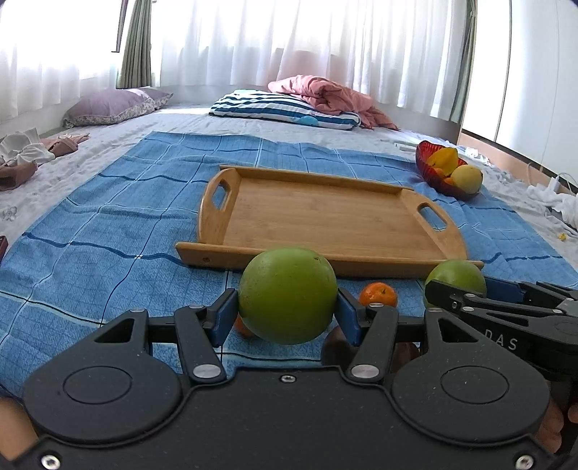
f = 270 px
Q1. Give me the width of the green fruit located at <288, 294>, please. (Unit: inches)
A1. The green fruit located at <288, 294>: about 2.0 in.

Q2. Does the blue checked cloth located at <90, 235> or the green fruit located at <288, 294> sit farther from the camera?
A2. I'd go with the blue checked cloth.

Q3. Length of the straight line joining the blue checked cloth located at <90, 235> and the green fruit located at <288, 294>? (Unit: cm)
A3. approx 29.1 cm

